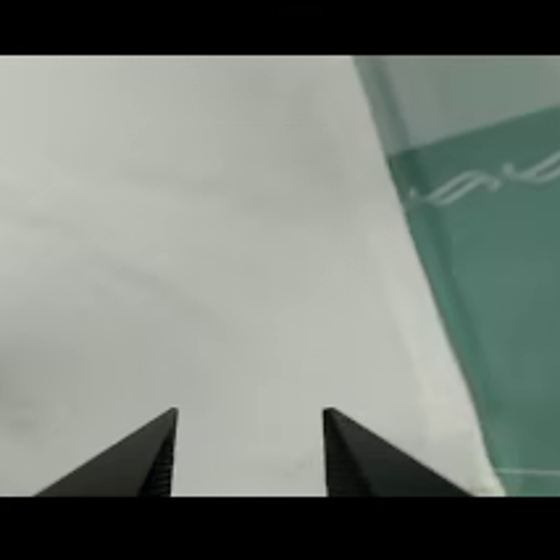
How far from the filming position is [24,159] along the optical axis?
1.208 feet

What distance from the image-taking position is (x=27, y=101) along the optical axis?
35.3 centimetres

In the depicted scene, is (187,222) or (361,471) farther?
(187,222)

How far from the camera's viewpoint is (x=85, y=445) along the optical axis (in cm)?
39.6

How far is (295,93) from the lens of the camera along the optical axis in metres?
0.265

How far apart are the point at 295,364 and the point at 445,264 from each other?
0.299 ft

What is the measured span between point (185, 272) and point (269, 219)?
2.51 inches

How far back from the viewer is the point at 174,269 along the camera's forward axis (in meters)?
0.328

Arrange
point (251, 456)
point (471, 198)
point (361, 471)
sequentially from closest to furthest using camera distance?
point (361, 471), point (471, 198), point (251, 456)

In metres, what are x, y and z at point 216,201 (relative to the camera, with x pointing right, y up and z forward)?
(-0.032, 0.039, 0.301)

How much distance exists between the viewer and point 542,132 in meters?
0.220

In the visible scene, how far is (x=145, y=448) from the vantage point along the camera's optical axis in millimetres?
155

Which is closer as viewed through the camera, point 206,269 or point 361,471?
point 361,471

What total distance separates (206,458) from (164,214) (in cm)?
14.4

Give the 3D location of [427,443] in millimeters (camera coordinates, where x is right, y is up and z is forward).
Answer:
(66, -73, 271)

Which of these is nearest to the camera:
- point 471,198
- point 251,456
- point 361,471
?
point 361,471

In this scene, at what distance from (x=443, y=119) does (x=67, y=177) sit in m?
0.222

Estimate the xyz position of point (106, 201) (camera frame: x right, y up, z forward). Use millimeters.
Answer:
(-99, 45, 343)

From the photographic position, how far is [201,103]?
29.2 cm

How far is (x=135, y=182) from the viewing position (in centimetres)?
32.7

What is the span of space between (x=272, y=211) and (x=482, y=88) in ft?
0.340

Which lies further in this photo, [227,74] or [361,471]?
[227,74]

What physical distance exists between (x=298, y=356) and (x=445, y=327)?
75mm
